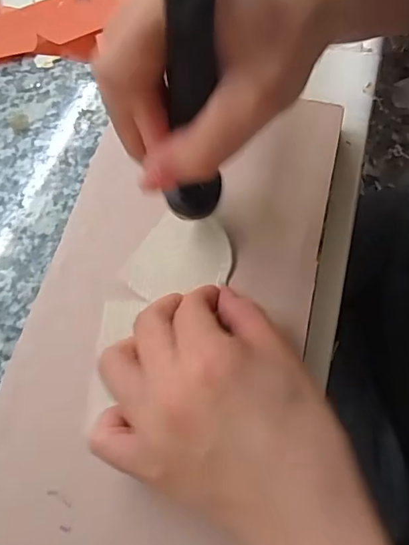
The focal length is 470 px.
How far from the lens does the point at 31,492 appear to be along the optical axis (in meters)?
0.247

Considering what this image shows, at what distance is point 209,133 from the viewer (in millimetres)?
183

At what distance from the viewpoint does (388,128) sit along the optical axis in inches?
47.37

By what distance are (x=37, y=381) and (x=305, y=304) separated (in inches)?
6.12

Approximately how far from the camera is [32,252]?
0.292 m

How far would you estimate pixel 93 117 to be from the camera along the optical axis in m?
0.329

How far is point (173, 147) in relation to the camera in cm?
18.8

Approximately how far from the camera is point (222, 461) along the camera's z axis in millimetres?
189

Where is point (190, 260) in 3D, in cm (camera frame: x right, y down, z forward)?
(-0.9, -0.9, 28.4)

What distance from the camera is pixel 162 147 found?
0.618ft

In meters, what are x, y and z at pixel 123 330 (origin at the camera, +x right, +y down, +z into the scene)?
(-0.046, 0.031, 0.271)

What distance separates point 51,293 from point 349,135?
0.781 ft

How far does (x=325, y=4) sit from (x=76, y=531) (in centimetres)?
26.4

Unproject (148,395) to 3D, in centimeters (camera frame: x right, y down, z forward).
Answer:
(-2.4, 5.0, 20.6)

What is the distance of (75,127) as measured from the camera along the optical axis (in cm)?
32.4
